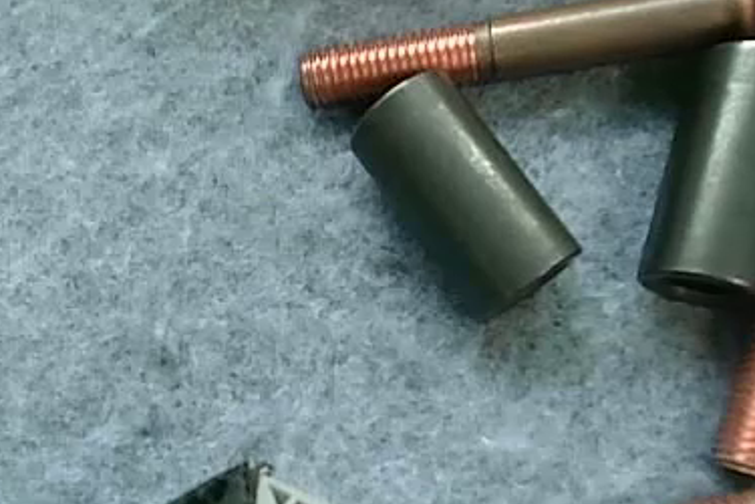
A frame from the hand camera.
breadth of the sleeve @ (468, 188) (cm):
1.7
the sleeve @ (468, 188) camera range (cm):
12.7
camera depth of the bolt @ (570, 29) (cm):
13.4
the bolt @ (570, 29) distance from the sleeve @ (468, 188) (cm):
3.0
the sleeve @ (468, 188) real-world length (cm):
3.5
